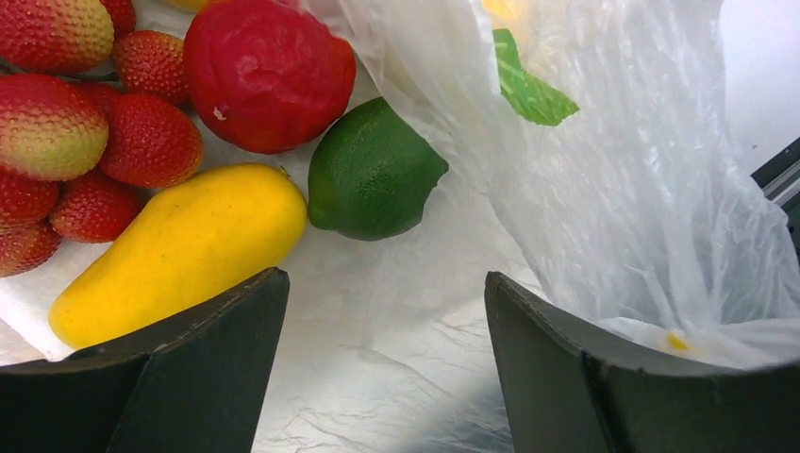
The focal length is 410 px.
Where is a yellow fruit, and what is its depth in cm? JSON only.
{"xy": [218, 228], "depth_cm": 18.1}
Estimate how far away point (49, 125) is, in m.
0.136
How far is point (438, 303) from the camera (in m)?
0.261
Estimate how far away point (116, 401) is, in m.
0.061
